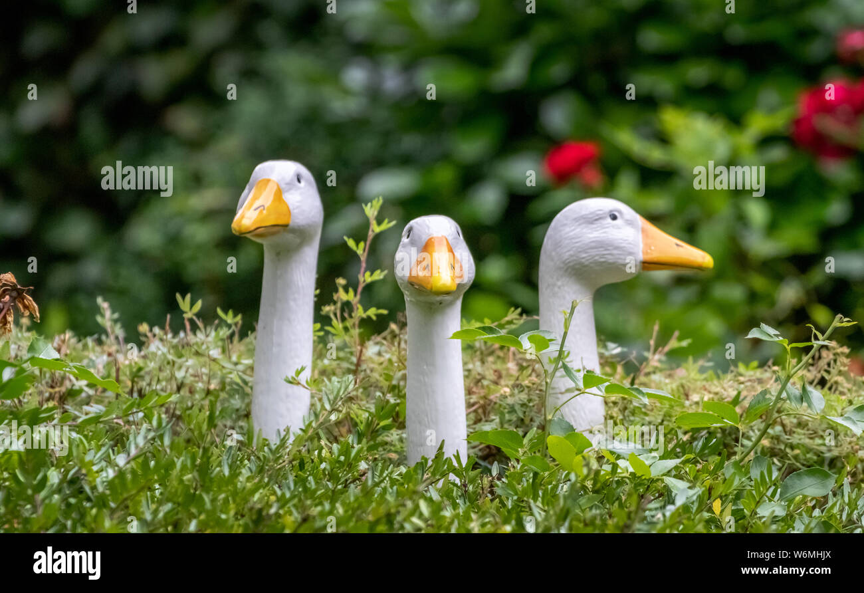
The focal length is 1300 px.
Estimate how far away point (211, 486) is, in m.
0.899
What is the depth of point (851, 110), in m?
1.644
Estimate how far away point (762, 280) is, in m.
1.626
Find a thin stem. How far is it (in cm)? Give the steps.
Position in the image: (553, 373)
Edges: (543, 453), (573, 301)
Size in the image = √((573 − 543)² + (453 − 301)²) = 155 px
Actual size ≈ 11.4 cm
Depth = focal length × actual size ÷ size in the image = 1300 × 11.4 ÷ 155 = 95.6 cm
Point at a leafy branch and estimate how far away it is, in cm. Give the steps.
Position in the image: (351, 296)
Edges: (354, 383), (375, 198)
Size in the image = √((375 − 354)² + (383 − 198)²) = 186 px
Actual size ≈ 16.0 cm
Depth = focal length × actual size ÷ size in the image = 1300 × 16.0 ÷ 186 = 111.8 cm
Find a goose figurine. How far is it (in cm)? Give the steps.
Position in the image: (282, 288)
Edges: (277, 438), (282, 161)
Size in the image = √((282 − 277)² + (438 − 161)²) = 277 px
Actual size ≈ 22.2 cm
Depth = focal length × actual size ÷ size in the image = 1300 × 22.2 ÷ 277 = 104.2 cm
